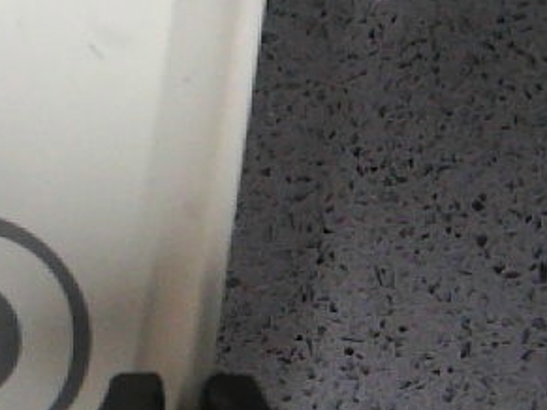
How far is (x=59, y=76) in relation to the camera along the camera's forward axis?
6.02 inches

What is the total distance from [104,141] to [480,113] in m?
0.110

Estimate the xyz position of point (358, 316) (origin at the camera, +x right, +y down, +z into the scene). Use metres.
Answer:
(0.020, 0.026, 0.221)

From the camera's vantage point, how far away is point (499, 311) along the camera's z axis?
22.3 cm

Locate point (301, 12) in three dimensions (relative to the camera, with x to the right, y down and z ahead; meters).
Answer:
(0.007, -0.048, 0.232)

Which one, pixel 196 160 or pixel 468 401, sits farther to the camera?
pixel 468 401

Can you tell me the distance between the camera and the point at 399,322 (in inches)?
8.72

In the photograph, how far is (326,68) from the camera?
0.230 metres

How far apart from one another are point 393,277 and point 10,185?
0.103 metres

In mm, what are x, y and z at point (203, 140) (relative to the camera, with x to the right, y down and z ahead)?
(-12, -11, 155)

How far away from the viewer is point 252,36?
149 mm

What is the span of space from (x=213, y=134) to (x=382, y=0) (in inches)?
3.80

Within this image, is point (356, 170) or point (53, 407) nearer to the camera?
point (53, 407)

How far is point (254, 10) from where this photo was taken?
14.8 cm

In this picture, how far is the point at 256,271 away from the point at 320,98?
0.045 meters

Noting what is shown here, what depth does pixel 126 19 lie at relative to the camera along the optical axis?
153 millimetres

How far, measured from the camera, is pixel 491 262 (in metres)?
0.225

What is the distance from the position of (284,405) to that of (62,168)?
9.1 centimetres

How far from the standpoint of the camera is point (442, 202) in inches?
8.92

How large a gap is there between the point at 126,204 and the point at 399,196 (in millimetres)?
91
